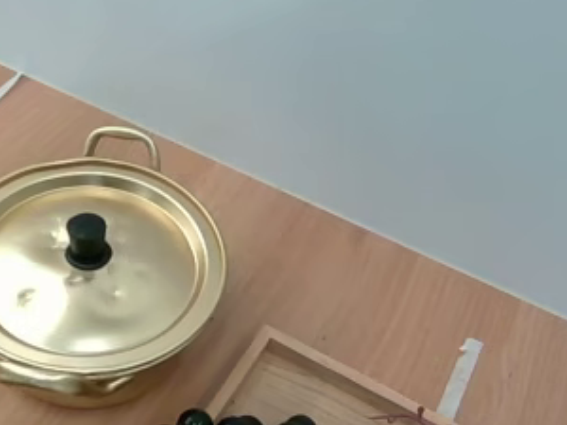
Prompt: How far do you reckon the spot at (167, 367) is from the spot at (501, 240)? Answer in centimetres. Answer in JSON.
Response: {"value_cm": 25.8}

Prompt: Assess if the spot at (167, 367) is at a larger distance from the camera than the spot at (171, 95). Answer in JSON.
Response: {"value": false}

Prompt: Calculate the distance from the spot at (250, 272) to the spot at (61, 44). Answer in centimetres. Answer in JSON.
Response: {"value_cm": 26.1}

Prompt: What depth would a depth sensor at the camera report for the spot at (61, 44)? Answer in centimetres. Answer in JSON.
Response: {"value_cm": 62.6}

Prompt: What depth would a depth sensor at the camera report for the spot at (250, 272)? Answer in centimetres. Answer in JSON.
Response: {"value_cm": 54.7}

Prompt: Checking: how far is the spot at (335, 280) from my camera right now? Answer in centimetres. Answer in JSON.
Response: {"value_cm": 55.6}

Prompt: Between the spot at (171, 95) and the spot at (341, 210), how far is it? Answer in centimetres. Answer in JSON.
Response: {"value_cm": 16.7}

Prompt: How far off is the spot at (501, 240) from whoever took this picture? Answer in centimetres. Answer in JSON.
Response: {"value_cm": 55.1}

